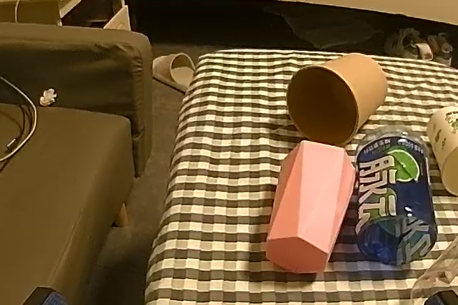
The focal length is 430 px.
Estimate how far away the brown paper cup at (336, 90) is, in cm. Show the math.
Actual span ≈ 11.0 cm
Endpoints: (301, 131), (366, 56)
Span in the image = √((366 - 301)² + (131 - 56)²) = 99 px
Distance = focal length × actual span / span in the image = 430 × 11.0 / 99 = 47.8 cm
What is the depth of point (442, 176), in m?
0.39
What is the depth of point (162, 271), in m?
0.34
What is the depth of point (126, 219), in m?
1.00
